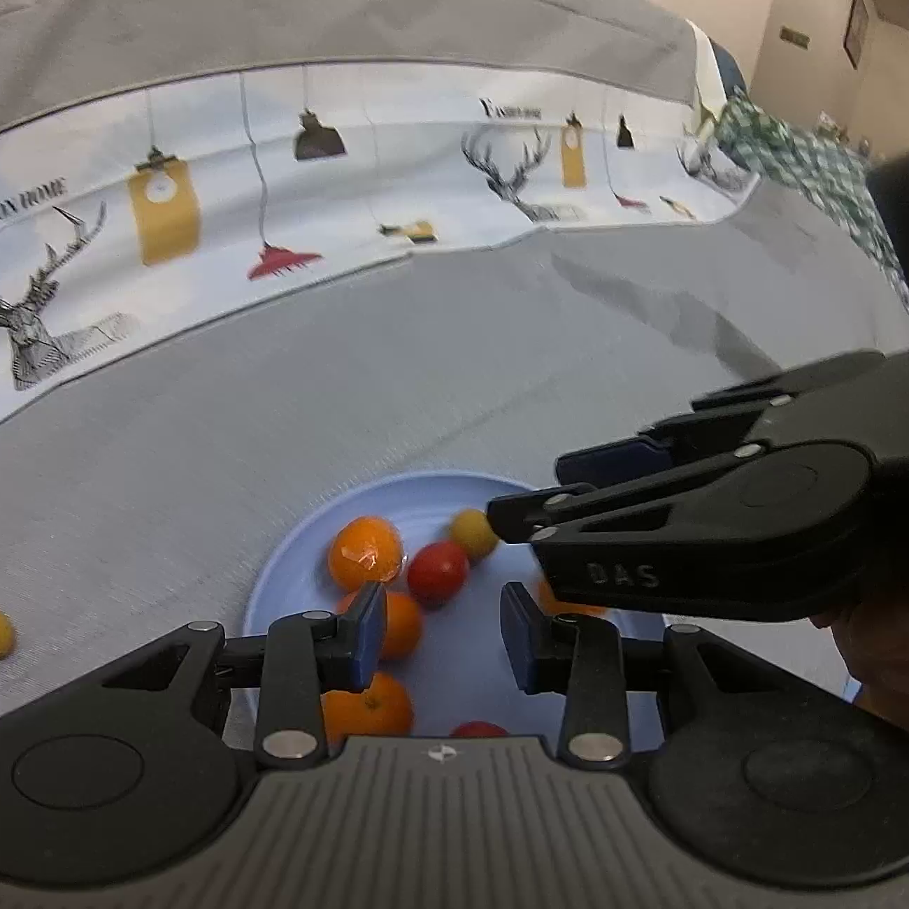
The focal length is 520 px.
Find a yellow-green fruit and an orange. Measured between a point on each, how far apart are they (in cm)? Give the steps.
Yellow-green fruit: at (469, 528), depth ≈ 26.5 cm
Orange: at (364, 550), depth ≈ 24.1 cm
Difference across the image ≈ 5.1 cm
Depth difference = 26.5 - 24.1 = 2.4 cm
Total distance = √(difference across the image² + depth difference²) = √(5.1² + 2.4²) = 5.6 cm
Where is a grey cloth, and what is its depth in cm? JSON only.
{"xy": [124, 509], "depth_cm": 26.5}
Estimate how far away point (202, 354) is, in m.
0.361
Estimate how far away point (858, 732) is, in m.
0.050
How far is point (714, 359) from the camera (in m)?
0.468
